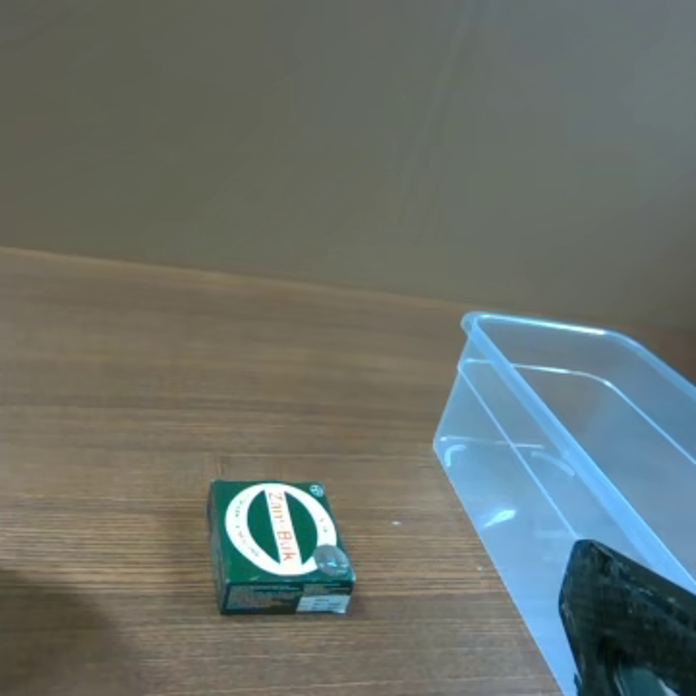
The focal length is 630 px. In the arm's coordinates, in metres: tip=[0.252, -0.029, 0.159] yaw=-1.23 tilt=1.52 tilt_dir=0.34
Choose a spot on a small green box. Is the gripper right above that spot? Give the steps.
Small green box: pixel (283, 569)
Going straight down, the gripper lands: below the image
Gap right in the image ≈ 0.028 m
Gap up in the image ≈ 0.135 m
Image right, in the arm's axes = (cos(yaw), sin(yaw)) = (cos(-1.23), sin(-1.23)) = (0.334, -0.942)
Image up, in the arm's axes = (-sin(yaw), cos(yaw)) = (0.942, 0.334)
Move = gap right * image right + gap up * image up = 0.028 * (0.334, -0.942) + 0.135 * (0.942, 0.334) = (0.137, 0.019) m
New position = tip + move = (0.252, -0.029) + (0.137, 0.019) = (0.389, -0.010) m
Distance to move = sqrt(0.137^2 + 0.019^2) = 0.138 m
Lined up (within 0.02 m)? 0.138 >= 0.02, so no
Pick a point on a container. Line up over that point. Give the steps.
Container: pixel (677, 509)
Going straight down, the gripper lands: below the image
Gap right in the image ≈ 0.272 m
Gap up in the image ≈ 0.217 m
Image right, in the arm's axes = (cos(yaw), sin(yaw)) = (cos(-1.23), sin(-1.23)) = (0.334, -0.942)
Image up, in the arm's axes = (-sin(yaw), cos(yaw)) = (0.942, 0.334)
Move = gap right * image right + gap up * image up = 0.272 * (0.334, -0.942) + 0.217 * (0.942, 0.334) = (0.295, -0.184) m
New position = tip + move = (0.252, -0.029) + (0.295, -0.184) = (0.547, -0.213) m
Distance to move = sqrt(0.295^2 + (-0.184)^2) = 0.348 m
Lined up before moving (within 0.02 m)? 0.348 >= 0.02, so no
